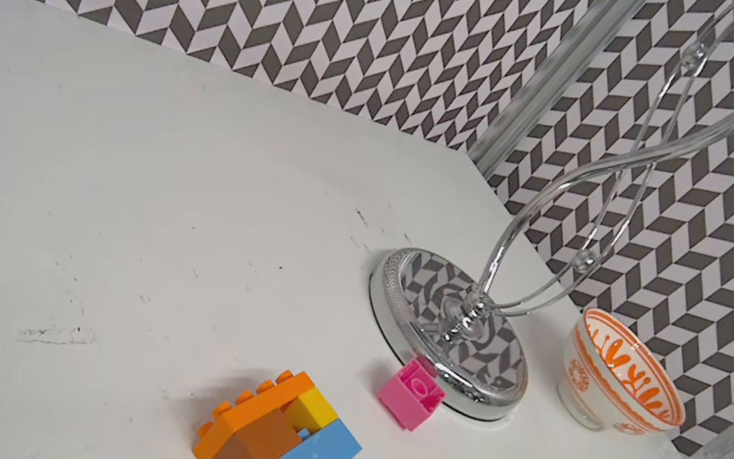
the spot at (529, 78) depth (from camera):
0.87 m
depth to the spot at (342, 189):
0.56 m
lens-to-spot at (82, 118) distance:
0.39 m
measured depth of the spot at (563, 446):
0.51 m
